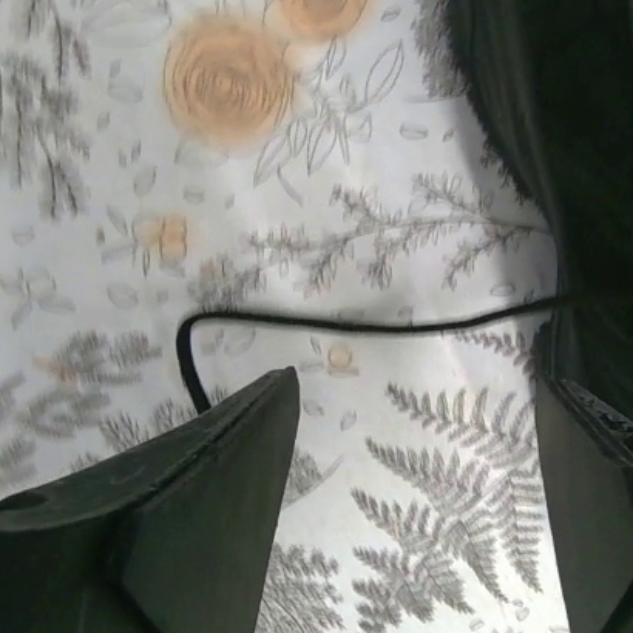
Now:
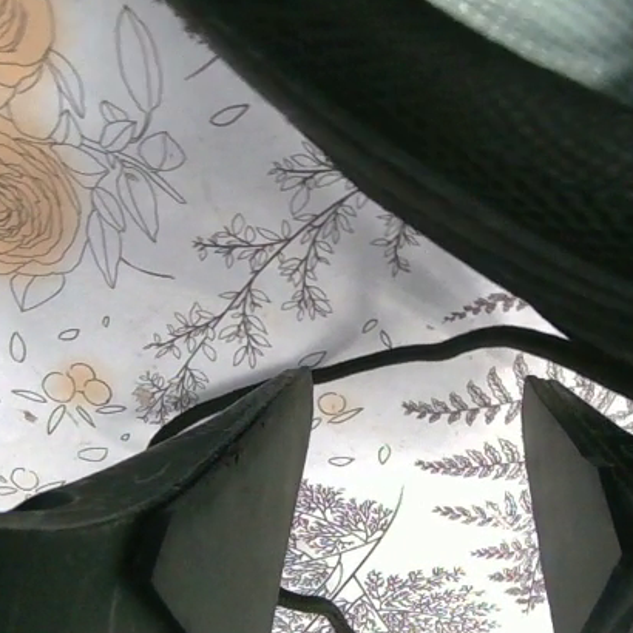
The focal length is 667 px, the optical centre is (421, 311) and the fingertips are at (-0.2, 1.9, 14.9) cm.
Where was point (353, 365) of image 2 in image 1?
[375, 330]
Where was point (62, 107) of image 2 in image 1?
[320, 65]
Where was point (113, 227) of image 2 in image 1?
[289, 148]
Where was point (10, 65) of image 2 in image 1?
[309, 27]
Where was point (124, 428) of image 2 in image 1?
[167, 290]
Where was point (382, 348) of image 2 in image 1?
[404, 326]
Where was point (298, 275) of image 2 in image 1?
[384, 252]
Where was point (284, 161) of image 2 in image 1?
[426, 178]
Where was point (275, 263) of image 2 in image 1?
[375, 235]
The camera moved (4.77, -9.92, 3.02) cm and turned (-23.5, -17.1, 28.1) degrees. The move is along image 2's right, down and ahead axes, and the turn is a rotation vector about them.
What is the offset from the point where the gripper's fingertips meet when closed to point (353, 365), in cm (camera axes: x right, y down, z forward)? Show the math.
Match in image 1: (375, 330)
Lens distortion: small
Without the rotation = (375, 330) rotated by (23.5, 17.1, -28.1) degrees = (519, 20)
Shift in y = 20 - 365 = -345 px
Pixels from centre = 20 - 311 = -291 px
Depth = (focal length * move down - pixels from centre * move ahead) / shift = (667 * (-9.92) - (-291) * 3.02) / (-345) = (-6616.64 - (-878.82)) / (-345) = -5737.82 / (-345) = 16.6 cm
Right of the camera = (x - centre x) * depth / focal length = (353 - 421) * 16.6 / 667 = -1.7 cm
Down from the camera = (y - centre y) * depth / focal length = (365 - 311) * 16.6 / 667 = 1.3 cm
From the fingertips = (right, down, depth) - fingertips = (-1.7, 1.3, 16.6) - (-0.2, 1.9, 14.9) = (-1.5, -0.6, 1.7) cm
Between the fingers? maybe
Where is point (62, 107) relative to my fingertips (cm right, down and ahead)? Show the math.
Match in image 1: (320, 65)
Lens distortion: small
Without the rotation = (320, 65) rotated by (23.5, 17.1, -28.1) degrees = (309, -246)
Shift in y = -246 - 107 = -353 px
Pixels from centre = -246 - 311 = -557 px
Depth = (focal length * move down - pixels from centre * move ahead) / shift = (667 * (-9.92) - (-557) * 3.02) / (-353) = (-6616.64 - (-1682.14)) / (-353) = -4934.5 / (-353) = 14.0 cm
Right of the camera = (x - centre x) * depth / focal length = (62 - 421) * 14.0 / 667 = -7.5 cm
Down from the camera = (y - centre y) * depth / focal length = (107 - 311) * 14.0 / 667 = -4.3 cm
From the fingertips = (right, down, depth) - fingertips = (-7.5, -4.3, 14.0) - (-0.2, 1.9, 14.9) = (-7.3, -6.2, -0.9) cm
Between the fingers? no
